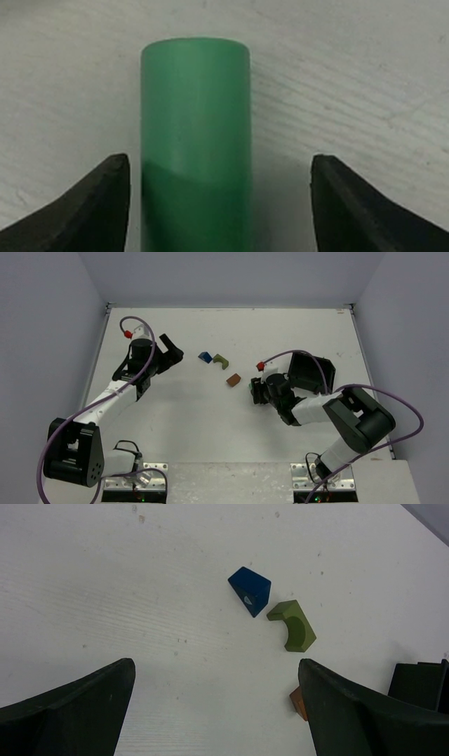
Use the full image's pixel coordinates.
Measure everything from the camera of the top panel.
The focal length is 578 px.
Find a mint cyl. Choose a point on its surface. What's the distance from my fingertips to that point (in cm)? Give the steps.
Where the fingertips would meet: pixel (224, 157), depth ≈ 14.9 cm
Mint cyl: pixel (196, 160), depth ≈ 13.6 cm
Forward = object depth − fingertip depth = 13.6 − 14.9 = -1.3 cm
Right of the fingertips ≈ -0.6 cm
Down from the fingertips ≈ -0.1 cm
Distance = √(forward² + right² + down²) = √((-1.3)² + (-0.6)² + (-0.1)²) = 1.4 cm
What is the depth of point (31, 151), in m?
0.167
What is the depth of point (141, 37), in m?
0.170
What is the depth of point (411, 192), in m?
0.158
